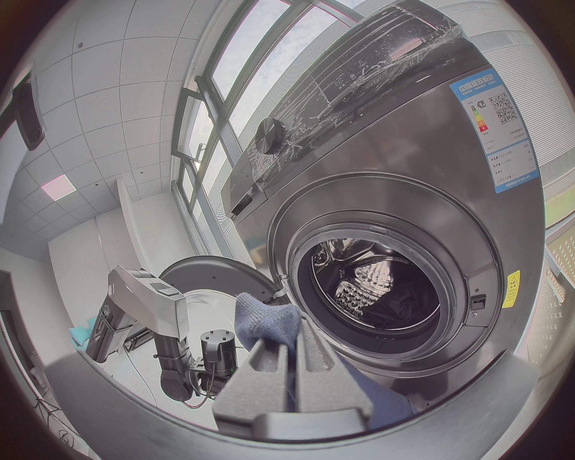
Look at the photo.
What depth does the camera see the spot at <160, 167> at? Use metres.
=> 2.652 m
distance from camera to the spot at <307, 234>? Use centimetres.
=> 27.5 cm
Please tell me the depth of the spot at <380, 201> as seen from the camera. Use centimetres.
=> 17.1 cm
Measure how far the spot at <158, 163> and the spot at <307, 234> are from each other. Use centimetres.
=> 377.7 cm
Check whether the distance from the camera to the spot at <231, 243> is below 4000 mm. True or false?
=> true
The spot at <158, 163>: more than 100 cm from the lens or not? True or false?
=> true
